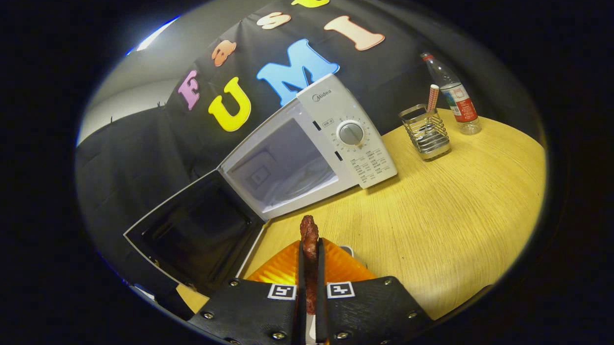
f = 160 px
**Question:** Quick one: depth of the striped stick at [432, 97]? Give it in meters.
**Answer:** 0.174 m.

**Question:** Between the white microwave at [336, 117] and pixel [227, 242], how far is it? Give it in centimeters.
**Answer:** 37.9 cm.

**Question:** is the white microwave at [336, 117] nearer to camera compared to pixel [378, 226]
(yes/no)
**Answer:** No.

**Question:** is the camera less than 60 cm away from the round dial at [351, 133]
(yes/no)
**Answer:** Yes.

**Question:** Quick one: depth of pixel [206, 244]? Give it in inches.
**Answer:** 10.4 in.

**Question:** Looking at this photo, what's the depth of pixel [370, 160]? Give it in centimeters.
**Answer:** 27.3 cm.

